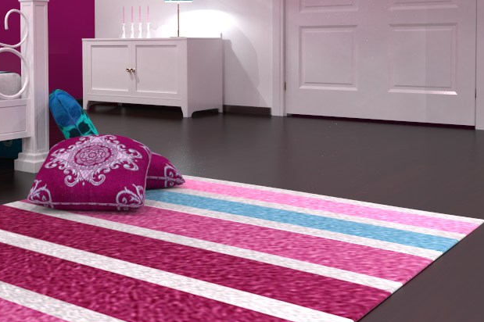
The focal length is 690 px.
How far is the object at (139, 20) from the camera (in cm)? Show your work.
Edges: (132, 6), (132, 38)
Real size ≈ 27.9 cm
Apparent size = 38 − 6 = 32 px
Distance = focal length × real size ÷ apparent size = 690 × 27.9 ÷ 32 = 601.6 cm
